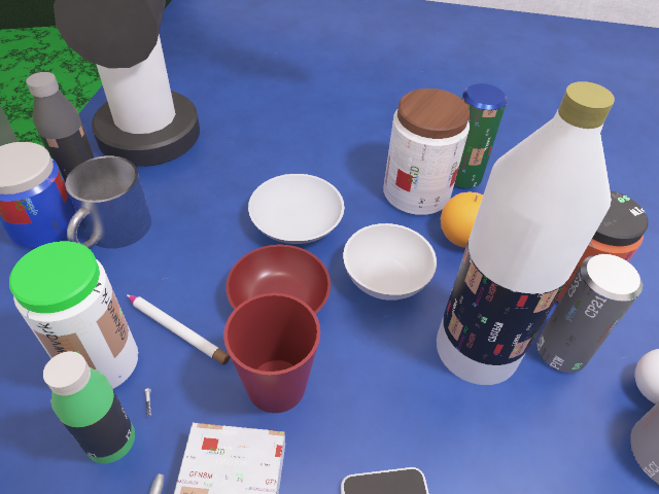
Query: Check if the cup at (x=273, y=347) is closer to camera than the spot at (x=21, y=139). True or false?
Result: true
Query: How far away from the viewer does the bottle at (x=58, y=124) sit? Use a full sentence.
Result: The bottle at (x=58, y=124) is at a depth of 641mm.
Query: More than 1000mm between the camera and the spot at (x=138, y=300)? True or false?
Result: false
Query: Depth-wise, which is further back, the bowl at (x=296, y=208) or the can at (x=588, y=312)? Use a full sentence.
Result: Measured from the camera, the farther of the bowl at (x=296, y=208) and the can at (x=588, y=312) is the bowl.
